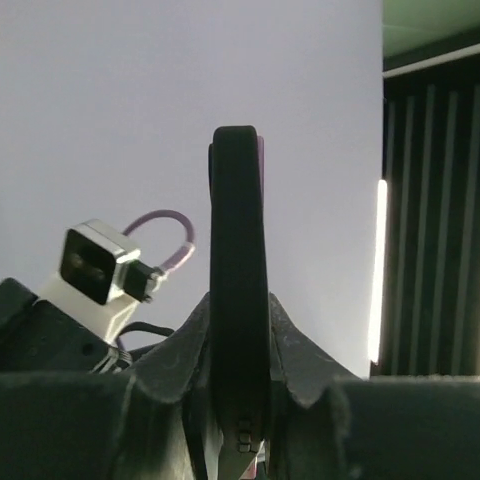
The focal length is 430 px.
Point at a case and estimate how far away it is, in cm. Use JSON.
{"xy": [237, 220], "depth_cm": 10.3}
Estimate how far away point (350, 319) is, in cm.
98.7
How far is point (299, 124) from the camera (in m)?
0.86
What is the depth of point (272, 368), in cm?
8.2
